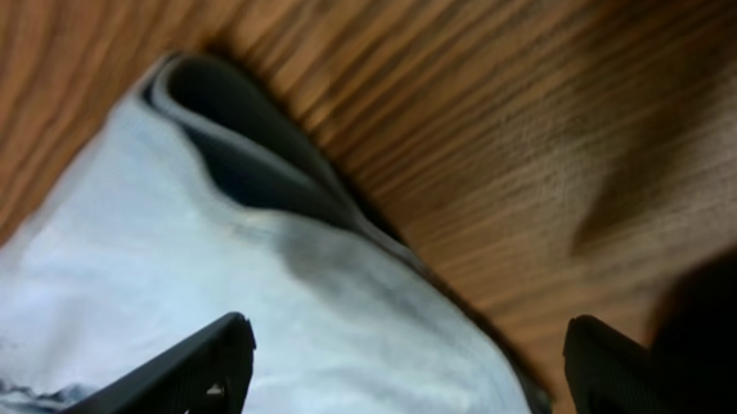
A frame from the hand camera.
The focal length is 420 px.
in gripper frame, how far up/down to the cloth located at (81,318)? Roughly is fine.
Down by 9 centimeters.
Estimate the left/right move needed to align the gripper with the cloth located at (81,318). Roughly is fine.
Left by 18 centimeters.
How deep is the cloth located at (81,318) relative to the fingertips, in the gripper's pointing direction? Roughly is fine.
10 centimeters.
